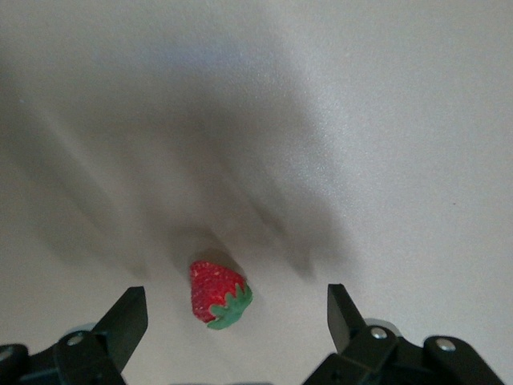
Q: What two moves in the plane normal to the approach direction would put the TCP in line with the strawberry at (221, 294) in m? Number only. Count right and up as positive.
A: -0.008, 0.010
Q: Camera distance of the strawberry at (221, 294) in m? Number only.
A: 0.155
